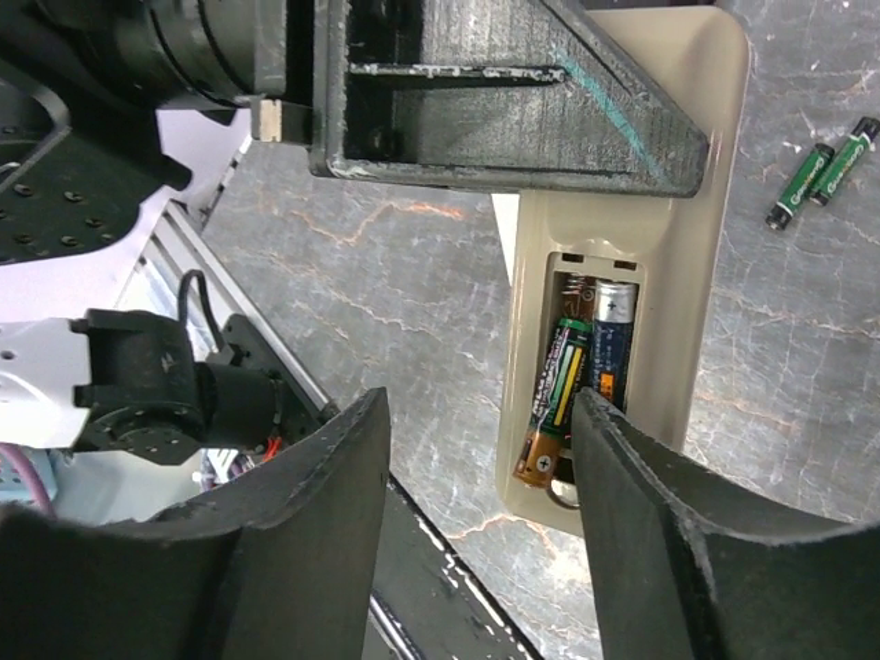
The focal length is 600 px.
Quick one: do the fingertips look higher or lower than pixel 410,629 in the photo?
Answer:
higher
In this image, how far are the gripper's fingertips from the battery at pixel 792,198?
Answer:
approximately 21 cm
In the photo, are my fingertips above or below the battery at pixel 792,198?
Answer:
below
